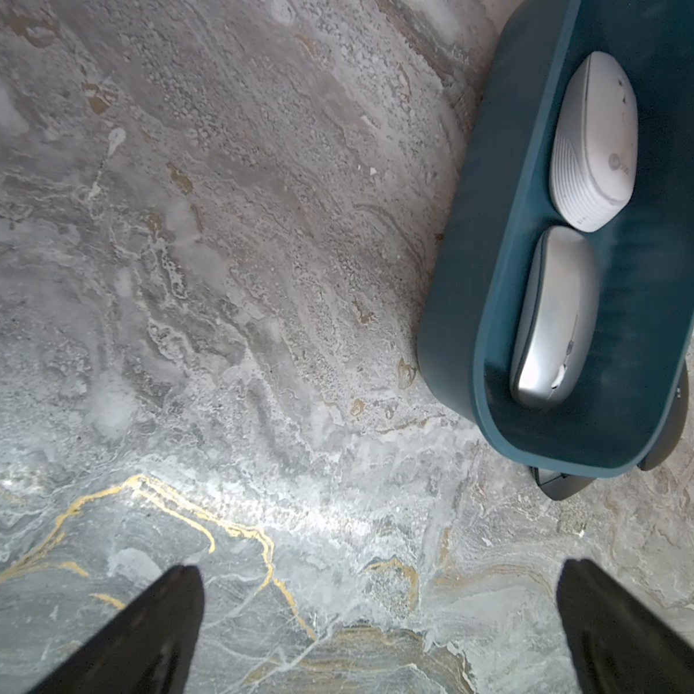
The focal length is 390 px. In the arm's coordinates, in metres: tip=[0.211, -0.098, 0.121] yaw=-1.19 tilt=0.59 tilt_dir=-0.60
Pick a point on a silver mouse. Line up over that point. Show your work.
Silver mouse: pixel (561, 290)
Spot straight below the gripper: (272, 435)
Gap right in the image ≈ 0.168 m
Gap up in the image ≈ 0.064 m
Image right, in the arm's axes = (cos(yaw), sin(yaw)) = (cos(-1.19), sin(-1.19)) = (0.372, -0.928)
Image up, in the arm's axes = (-sin(yaw), cos(yaw)) = (0.928, 0.372)
Move = gap right × image right + gap up × image up = 0.168 × (0.372, -0.928) + 0.064 × (0.928, 0.372) = (0.122, -0.132) m
Goal = tip + move = (0.211, -0.098) + (0.122, -0.132) = (0.333, -0.230) m
Length of the move = √(0.122² + (-0.132)²) = 0.180 m
Already lined up (within 0.02 m)? 0.180 ≥ 0.02, so no
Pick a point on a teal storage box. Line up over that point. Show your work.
Teal storage box: pixel (674, 41)
Spot straight below the gripper: (272, 435)
Gap right in the image ≈ 0.211 m
Gap up in the image ≈ 0.188 m
Image right, in the arm's axes = (cos(yaw), sin(yaw)) = (cos(-1.19), sin(-1.19)) = (0.372, -0.928)
Image up, in the arm's axes = (-sin(yaw), cos(yaw)) = (0.928, 0.372)
Move = gap right × image right + gap up × image up = 0.211 × (0.372, -0.928) + 0.188 × (0.928, 0.372) = (0.253, -0.126) m
Goal = tip + move = (0.211, -0.098) + (0.253, -0.126) = (0.464, -0.224) m
Length of the move = √(0.253² + (-0.126)²) = 0.283 m
Already lined up (within 0.02 m)? 0.283 ≥ 0.02, so no
